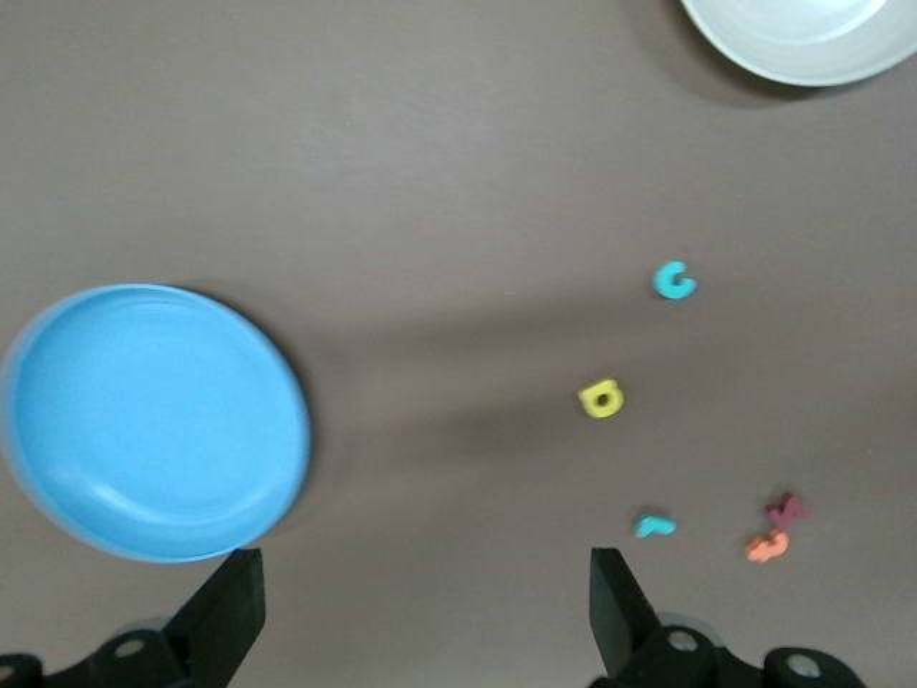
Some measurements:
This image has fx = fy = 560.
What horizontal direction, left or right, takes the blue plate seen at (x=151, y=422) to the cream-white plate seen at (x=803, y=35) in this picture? Right
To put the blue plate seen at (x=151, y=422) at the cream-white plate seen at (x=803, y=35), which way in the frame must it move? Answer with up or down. Up
